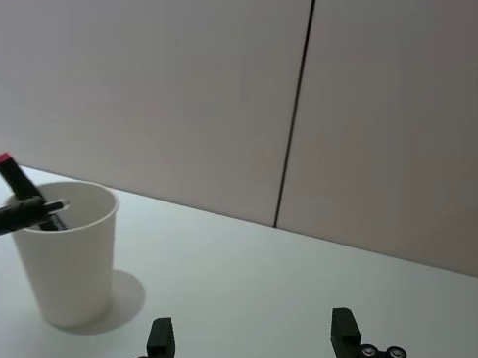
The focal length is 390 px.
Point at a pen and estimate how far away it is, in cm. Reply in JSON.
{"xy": [31, 211], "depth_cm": 18.3}
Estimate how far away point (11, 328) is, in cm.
35.0
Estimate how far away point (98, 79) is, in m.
0.511
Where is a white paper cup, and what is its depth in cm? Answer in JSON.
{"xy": [68, 264], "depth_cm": 30.1}
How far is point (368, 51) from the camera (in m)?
0.398
